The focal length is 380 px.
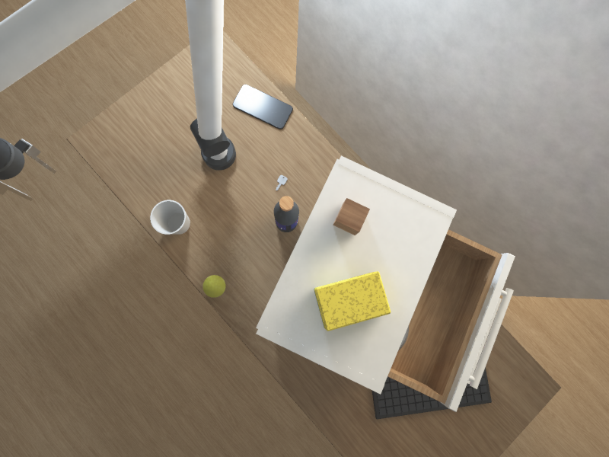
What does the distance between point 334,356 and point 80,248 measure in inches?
65.62

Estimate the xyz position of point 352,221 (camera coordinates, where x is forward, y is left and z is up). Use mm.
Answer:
(510, -64, 10)

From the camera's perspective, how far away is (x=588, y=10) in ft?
2.160

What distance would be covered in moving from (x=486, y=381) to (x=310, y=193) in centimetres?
66.7

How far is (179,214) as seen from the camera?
101.9 centimetres

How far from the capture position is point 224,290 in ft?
3.171

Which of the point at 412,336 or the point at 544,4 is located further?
the point at 544,4

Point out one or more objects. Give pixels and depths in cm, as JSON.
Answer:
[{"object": "cup", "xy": [170, 218], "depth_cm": 101.6}, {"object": "bottle", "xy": [286, 214], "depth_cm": 85.0}, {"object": "sponge", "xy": [352, 301], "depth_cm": 49.7}, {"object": "phone", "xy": [263, 107], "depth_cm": 107.2}]

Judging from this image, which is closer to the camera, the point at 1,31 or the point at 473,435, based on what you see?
the point at 1,31

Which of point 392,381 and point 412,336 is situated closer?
point 412,336

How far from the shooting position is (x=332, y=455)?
5.550 ft

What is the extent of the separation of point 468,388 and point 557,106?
0.703 metres

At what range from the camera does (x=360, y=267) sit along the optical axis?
53.6 cm

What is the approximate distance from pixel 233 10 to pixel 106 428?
82.76 inches

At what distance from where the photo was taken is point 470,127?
43.66 inches

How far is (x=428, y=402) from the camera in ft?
3.158

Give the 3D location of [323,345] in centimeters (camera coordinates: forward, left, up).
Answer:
(51.8, -2.6, -15.9)

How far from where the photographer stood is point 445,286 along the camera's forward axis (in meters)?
0.630
